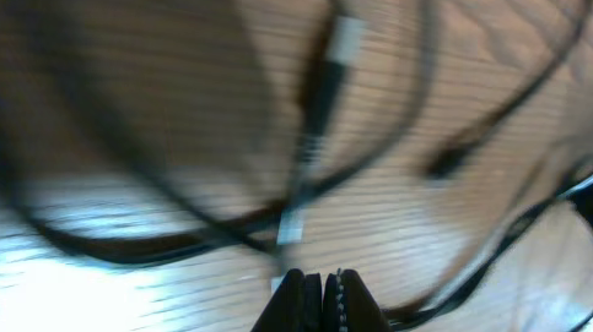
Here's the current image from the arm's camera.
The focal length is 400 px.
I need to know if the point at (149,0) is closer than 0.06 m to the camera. nope
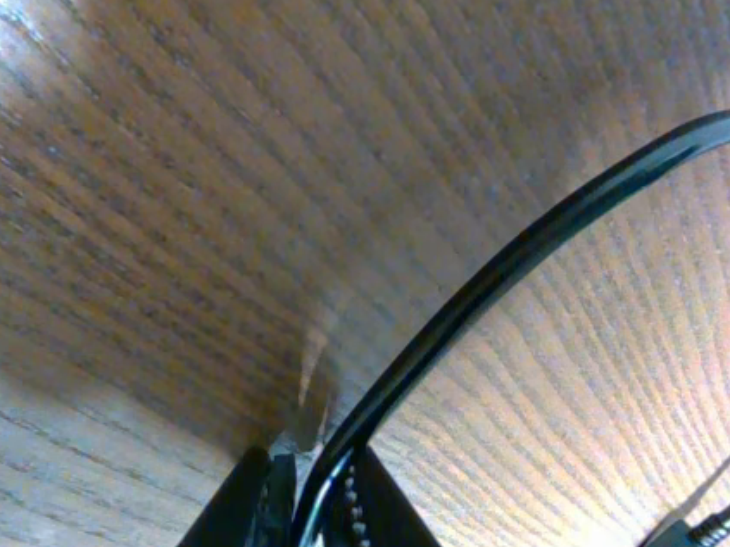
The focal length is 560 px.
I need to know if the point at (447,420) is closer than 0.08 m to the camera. nope
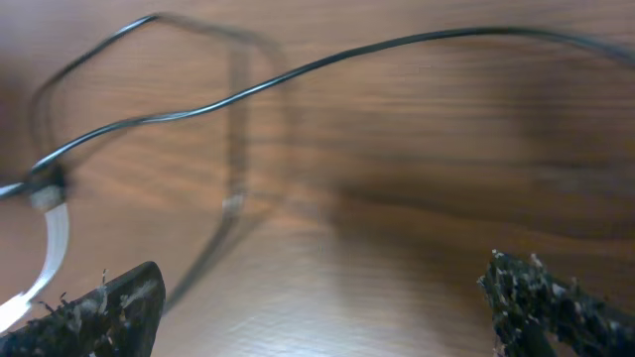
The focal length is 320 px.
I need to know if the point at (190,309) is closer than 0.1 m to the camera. nope
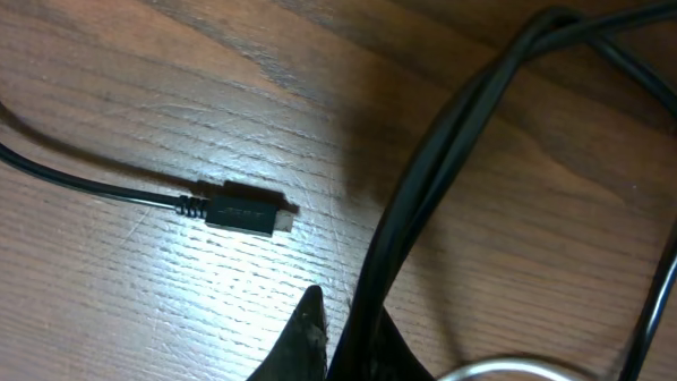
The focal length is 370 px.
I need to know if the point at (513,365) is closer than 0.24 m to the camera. yep
